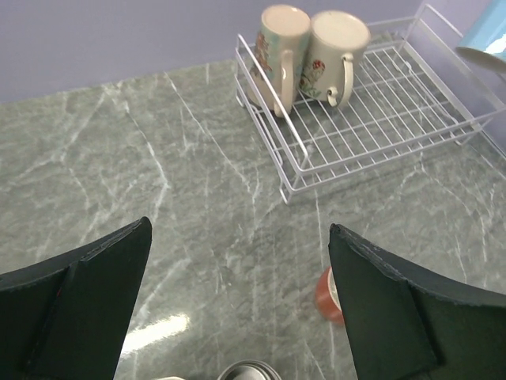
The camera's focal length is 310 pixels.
> Sideways, where's the mug @ (x=340, y=39) compared to the fingertips? (Unit: inches) Reply in plain English.
Lining my fingers up with the mug @ (x=340, y=39) takes a sideways move of 5.5 inches right.
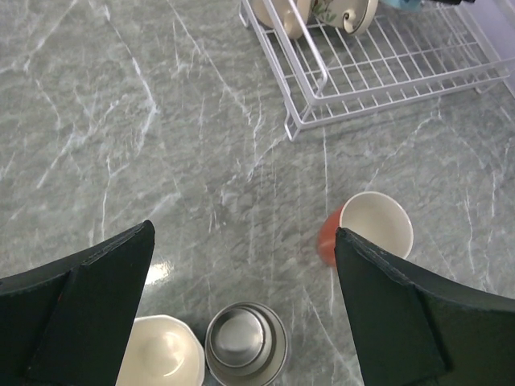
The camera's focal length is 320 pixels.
> Sideways, where's the mug @ (x=349, y=15) compared to the fingertips? (Unit: inches) Reply in plain English.
Lining my fingers up with the mug @ (x=349, y=15) takes a sideways move of 5.5 inches right.
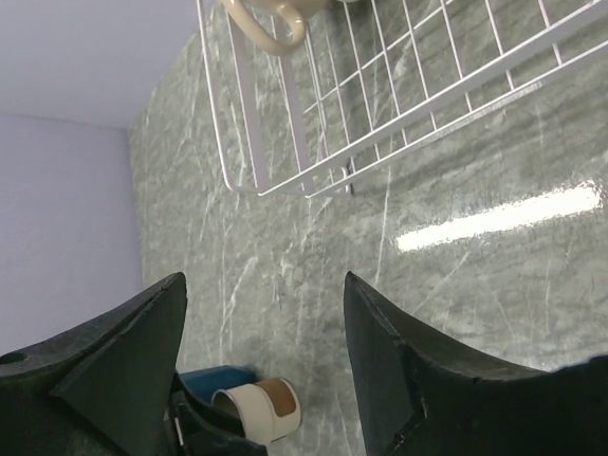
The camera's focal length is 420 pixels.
> Sideways, where's the rack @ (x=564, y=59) compared to the fingertips? (Unit: inches) Reply in plain English.
Lining my fingers up with the rack takes a sideways move of 7.4 inches right.
